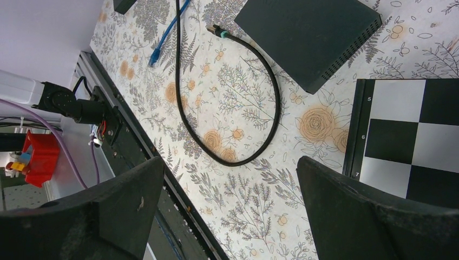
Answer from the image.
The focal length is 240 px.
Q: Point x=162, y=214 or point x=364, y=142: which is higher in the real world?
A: point x=364, y=142
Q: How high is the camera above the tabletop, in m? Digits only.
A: 0.282
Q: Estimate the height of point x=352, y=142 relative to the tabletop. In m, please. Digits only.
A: 0.038
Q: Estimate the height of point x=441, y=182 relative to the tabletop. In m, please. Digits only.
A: 0.038
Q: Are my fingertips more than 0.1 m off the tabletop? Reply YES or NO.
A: YES
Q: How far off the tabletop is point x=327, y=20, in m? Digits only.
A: 0.024
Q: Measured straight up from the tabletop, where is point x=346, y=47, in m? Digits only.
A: 0.024
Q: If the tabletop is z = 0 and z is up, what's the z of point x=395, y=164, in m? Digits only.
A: 0.037
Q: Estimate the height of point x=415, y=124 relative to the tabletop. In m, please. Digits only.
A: 0.037
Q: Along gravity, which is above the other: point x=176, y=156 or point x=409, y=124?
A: point x=409, y=124
